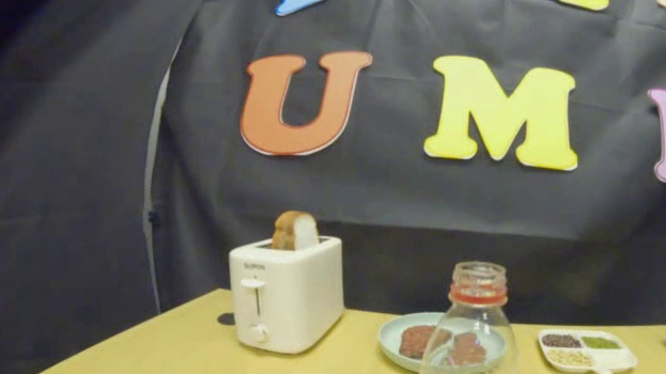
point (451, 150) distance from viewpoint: 72.6 centimetres
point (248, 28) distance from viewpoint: 92.0 centimetres
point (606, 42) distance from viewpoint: 64.9 centimetres
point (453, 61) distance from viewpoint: 75.9 centimetres
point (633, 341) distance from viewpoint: 38.2 centimetres
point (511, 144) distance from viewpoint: 69.0 centimetres
